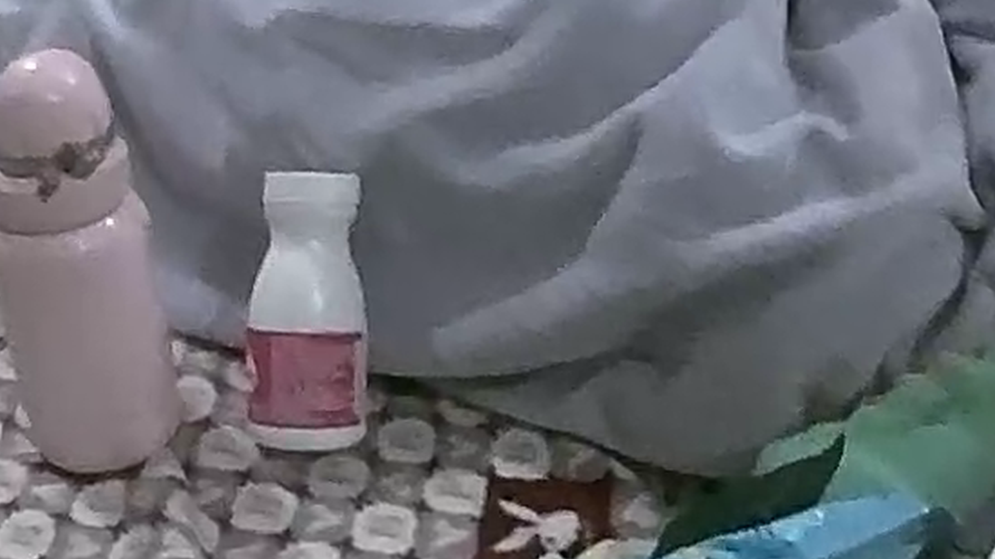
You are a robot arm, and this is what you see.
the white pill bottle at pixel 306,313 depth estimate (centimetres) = 42.5
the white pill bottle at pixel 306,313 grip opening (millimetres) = 47
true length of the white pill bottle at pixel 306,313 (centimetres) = 11.0
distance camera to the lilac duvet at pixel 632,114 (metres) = 0.385
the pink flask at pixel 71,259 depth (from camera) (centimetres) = 37.3
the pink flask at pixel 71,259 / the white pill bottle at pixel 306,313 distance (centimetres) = 9.6
